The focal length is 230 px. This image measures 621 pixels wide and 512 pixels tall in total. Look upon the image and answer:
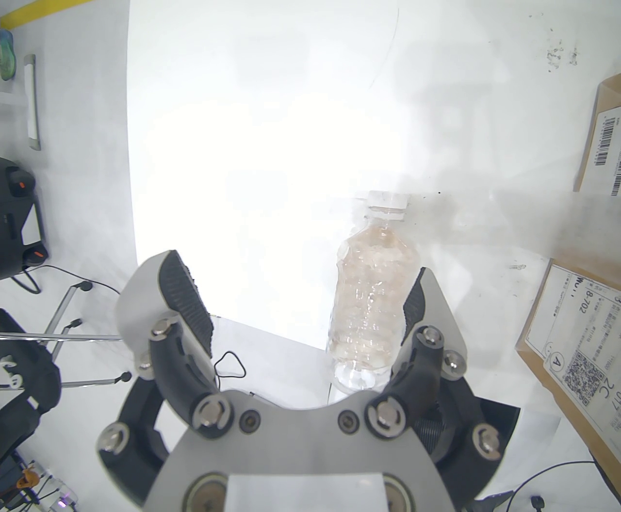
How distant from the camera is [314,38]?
0.616 ft

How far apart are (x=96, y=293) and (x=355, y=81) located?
1.78 metres

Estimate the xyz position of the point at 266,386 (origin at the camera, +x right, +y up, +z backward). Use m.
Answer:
(-0.182, -0.655, -1.161)

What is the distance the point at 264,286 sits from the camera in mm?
274

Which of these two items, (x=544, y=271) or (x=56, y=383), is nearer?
(x=544, y=271)

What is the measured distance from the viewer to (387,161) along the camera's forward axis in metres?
0.20

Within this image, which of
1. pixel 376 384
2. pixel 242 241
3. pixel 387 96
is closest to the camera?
pixel 387 96

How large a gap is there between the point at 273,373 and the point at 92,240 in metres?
1.24

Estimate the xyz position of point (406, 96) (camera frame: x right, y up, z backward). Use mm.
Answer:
(85, 132, -183)

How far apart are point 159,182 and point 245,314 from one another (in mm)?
192

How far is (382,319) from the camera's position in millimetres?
201

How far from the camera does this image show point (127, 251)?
1181 mm

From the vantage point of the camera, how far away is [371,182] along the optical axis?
210mm

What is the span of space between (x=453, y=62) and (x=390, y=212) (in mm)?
128

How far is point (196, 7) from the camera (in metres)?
0.20

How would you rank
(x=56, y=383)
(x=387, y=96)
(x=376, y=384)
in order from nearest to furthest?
(x=387, y=96)
(x=376, y=384)
(x=56, y=383)

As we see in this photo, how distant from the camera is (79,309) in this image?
4.759 ft

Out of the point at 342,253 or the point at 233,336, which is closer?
the point at 342,253

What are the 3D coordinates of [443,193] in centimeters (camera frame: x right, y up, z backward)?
(12.1, 5.5, -19.6)

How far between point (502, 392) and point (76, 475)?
3929mm

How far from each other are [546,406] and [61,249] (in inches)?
82.74

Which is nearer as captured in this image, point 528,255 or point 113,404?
point 528,255

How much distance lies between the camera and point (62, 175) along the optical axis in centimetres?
118.3
